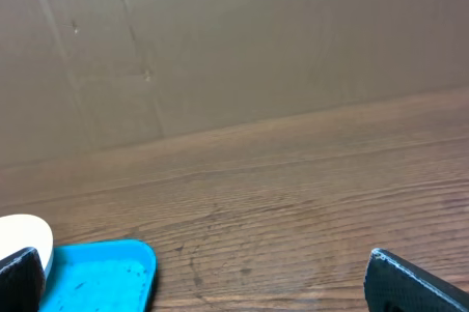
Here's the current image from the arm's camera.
If the blue tray at <95, 298> were slid straight up to the top edge of the photo, would it still be in the left half?
Yes.

If you swept your gaze across the photo from one side edge to the other, which edge, left or right, should you start from to reach the white plate at <12, 232> as early as possible?
Left.

